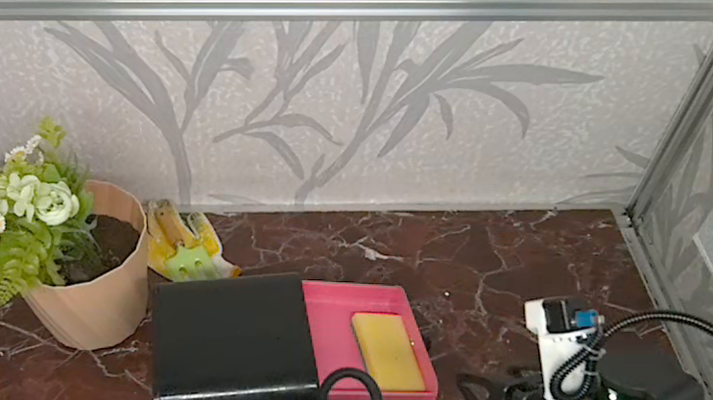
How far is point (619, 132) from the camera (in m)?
1.16
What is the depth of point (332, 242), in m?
1.19
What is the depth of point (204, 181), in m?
1.23
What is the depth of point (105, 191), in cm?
102.3
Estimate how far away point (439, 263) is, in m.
1.17
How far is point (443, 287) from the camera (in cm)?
112.4
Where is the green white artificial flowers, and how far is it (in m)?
(14, 222), 0.813 m
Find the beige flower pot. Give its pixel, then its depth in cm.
(95, 309), 94.3 cm
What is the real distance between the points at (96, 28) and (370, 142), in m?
0.47
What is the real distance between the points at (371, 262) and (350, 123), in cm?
22.9
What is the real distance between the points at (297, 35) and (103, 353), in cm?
54.6
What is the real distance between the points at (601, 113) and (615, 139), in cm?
6.4
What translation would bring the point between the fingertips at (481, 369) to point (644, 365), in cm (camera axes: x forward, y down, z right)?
-18.7, -2.9, 6.9
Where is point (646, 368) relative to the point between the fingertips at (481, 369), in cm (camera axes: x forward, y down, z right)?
-19.2, -2.7, 6.8
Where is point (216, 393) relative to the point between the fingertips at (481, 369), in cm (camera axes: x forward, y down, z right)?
7.1, 3.7, -27.7
